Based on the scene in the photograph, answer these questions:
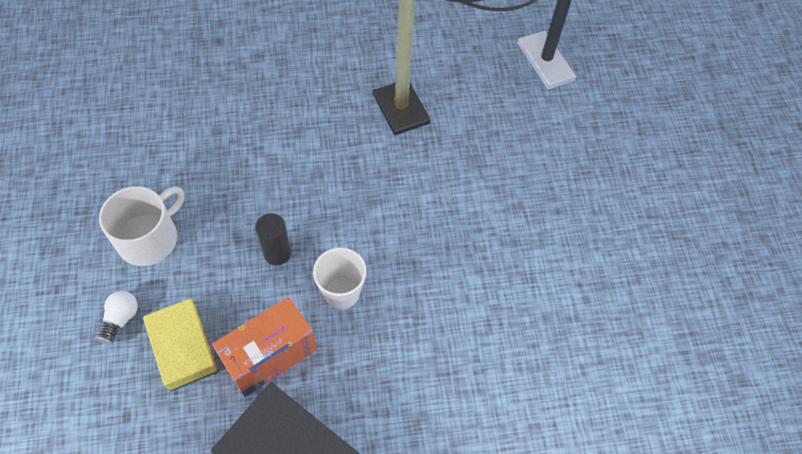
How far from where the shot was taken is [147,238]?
3.348 feet

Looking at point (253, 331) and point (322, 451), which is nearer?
point (322, 451)

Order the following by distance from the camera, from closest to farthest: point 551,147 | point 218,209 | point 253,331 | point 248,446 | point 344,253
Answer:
1. point 248,446
2. point 253,331
3. point 344,253
4. point 218,209
5. point 551,147

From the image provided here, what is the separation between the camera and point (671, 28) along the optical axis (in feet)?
4.395

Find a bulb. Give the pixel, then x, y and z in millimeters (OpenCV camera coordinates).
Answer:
[116,315], at (-391, 122, 1004)

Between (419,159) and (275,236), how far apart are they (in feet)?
0.964

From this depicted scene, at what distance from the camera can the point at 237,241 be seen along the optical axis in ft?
3.621

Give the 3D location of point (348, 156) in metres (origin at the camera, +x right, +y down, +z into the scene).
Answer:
(-0.085, -0.114, 1.184)

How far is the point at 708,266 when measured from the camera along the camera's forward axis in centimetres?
110.9

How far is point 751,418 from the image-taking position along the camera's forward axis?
1000mm

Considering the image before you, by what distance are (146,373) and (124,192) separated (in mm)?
261

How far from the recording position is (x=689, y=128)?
48.53 inches

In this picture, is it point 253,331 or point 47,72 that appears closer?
point 253,331

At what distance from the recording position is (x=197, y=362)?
97.7 cm

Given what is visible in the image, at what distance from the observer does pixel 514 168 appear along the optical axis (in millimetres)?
1182

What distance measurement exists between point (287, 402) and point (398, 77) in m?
0.528

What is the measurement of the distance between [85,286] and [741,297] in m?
0.968

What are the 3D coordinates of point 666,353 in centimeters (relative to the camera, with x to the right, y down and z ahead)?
(37.9, 18.0, 104.1)

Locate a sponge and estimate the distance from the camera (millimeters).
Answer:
(180, 344), 988 millimeters
